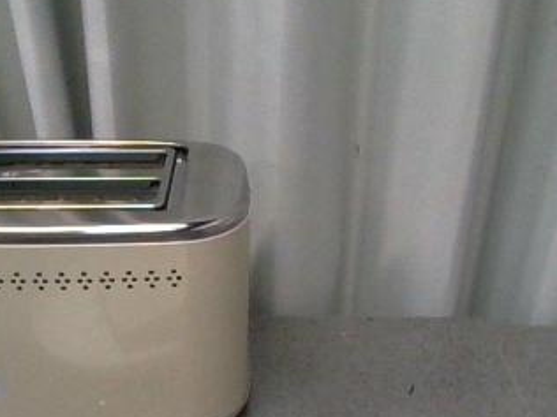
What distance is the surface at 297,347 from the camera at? 60.7 centimetres
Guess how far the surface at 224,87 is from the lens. 61.3 centimetres
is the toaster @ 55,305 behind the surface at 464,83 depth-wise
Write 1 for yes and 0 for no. 0
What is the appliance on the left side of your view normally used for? It is normally used for browning slices of bread.
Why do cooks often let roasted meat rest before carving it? Resting helps the meat keep more of its juices when it is cut.
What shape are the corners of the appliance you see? Smoothly rounded
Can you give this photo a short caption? A cream toaster with a shiny metal top sits on a grey surface in front of a pale curtain.
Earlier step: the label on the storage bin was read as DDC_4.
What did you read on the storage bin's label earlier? DDC_4
